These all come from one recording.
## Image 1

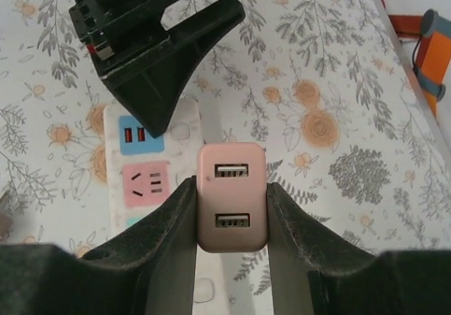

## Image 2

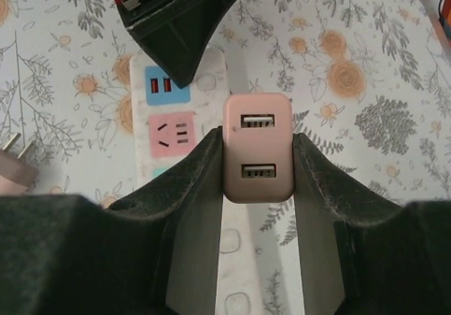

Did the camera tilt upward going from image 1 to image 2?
no
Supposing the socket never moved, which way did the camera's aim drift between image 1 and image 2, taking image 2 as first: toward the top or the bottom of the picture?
the top
